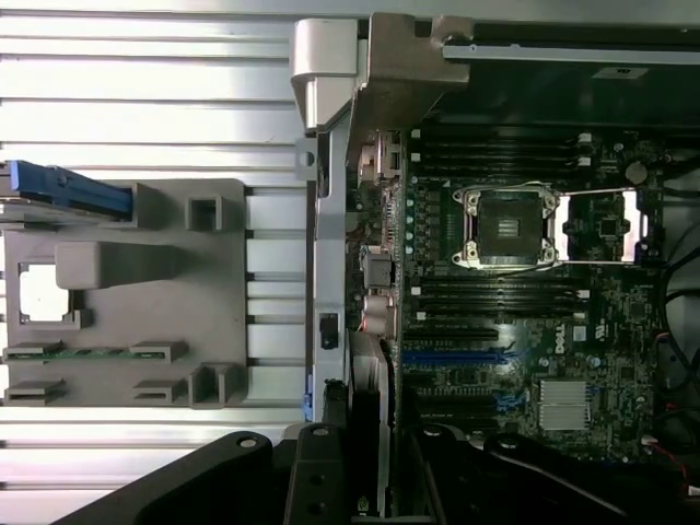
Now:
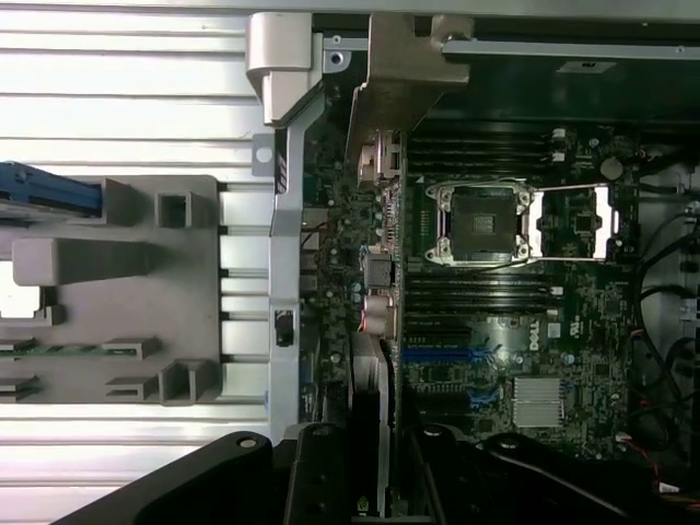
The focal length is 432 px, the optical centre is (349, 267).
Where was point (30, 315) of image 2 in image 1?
[58, 318]
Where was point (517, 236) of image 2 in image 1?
[543, 240]
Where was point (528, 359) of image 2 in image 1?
[554, 362]
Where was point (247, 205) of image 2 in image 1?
[274, 209]
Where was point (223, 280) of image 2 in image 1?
[250, 284]
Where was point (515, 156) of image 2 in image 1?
[541, 161]
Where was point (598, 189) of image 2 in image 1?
[627, 193]
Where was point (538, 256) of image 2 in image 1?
[564, 259]
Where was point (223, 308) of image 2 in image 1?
[250, 312]
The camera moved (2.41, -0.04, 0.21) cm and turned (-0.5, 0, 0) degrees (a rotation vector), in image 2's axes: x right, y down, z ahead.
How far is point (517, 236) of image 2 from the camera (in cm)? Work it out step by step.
Match in image 1: (543, 240)
Lens distortion: small
Corrected for the turn = (543, 240) rotated by (0.5, 0, 0) degrees = (543, 236)
Parallax in x = 543 − 517 = 26 px
Pixels from centre = 543 − 349 = 194 px
Depth = (focal length × move right − pixels from centre × move ahead) ÷ parallax = (432 × 2.41 − 194 × 0.21) ÷ 26 = (1041.12 − 40.74) ÷ 26 = 1000.38 ÷ 26 = 38.5 cm
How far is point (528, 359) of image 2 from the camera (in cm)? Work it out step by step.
Match in image 1: (554, 362)
Lens distortion: small
Corrected for the turn = (554, 362) rotated by (0.5, 0, 0) degrees = (554, 358)
Parallax in x = 554 − 528 = 26 px
Pixels from centre = 554 − 349 = 205 px
Depth = (focal length × move right − pixels from centre × move ahead) ÷ parallax = (432 × 2.41 − 205 × 0.21) ÷ 26 = (1041.12 − 43.05) ÷ 26 = 998.07 ÷ 26 = 38.4 cm
